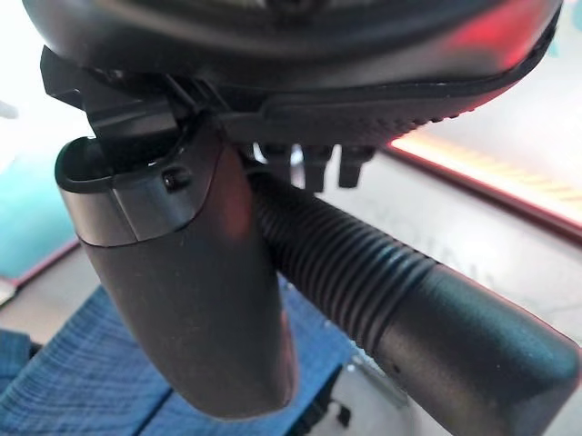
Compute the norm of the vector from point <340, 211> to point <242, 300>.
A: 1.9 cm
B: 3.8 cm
B

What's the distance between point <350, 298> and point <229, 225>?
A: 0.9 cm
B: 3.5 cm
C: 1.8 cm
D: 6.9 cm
B

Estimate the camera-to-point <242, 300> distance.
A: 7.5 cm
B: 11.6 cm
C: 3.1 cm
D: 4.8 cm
A

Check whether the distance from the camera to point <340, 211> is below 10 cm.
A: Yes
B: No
A

